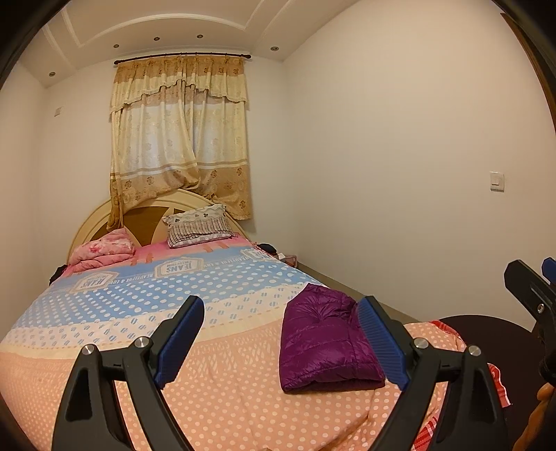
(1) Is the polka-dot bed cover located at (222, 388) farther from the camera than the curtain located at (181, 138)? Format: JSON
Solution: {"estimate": false}
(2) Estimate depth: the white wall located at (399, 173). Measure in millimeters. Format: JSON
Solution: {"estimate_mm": 1183}
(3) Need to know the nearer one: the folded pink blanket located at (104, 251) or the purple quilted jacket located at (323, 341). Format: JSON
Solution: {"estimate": "purple quilted jacket"}
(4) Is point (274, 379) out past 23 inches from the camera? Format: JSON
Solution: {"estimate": false}
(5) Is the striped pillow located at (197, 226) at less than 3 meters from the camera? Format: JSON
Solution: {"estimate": true}
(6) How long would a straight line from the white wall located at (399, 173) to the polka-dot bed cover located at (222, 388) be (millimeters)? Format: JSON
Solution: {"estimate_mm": 1424}
